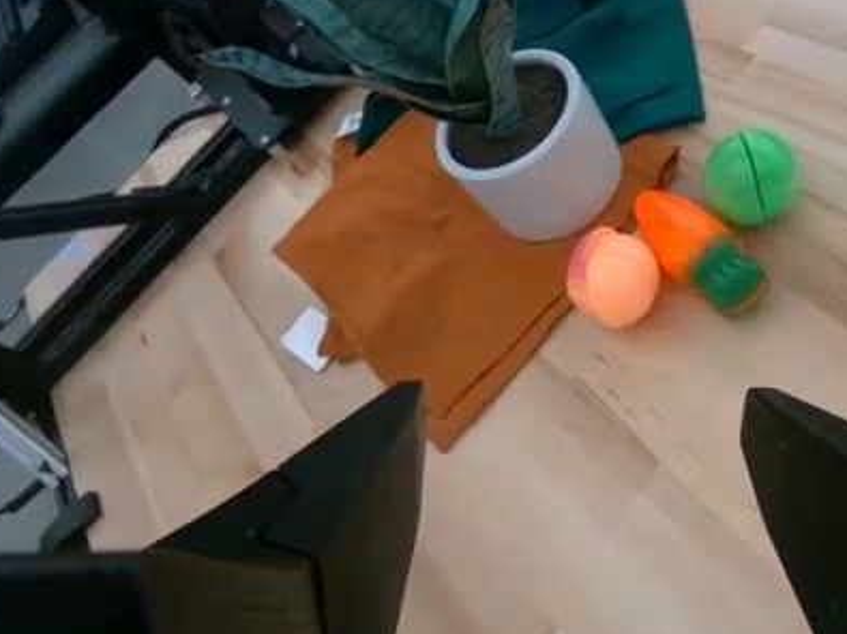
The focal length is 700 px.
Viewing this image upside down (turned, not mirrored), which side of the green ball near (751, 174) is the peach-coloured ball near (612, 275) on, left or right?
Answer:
right
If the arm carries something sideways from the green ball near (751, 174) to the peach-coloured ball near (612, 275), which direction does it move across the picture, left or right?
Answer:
left
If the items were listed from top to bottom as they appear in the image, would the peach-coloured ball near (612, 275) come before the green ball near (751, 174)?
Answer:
no
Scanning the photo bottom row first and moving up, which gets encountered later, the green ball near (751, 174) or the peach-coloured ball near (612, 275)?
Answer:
the green ball
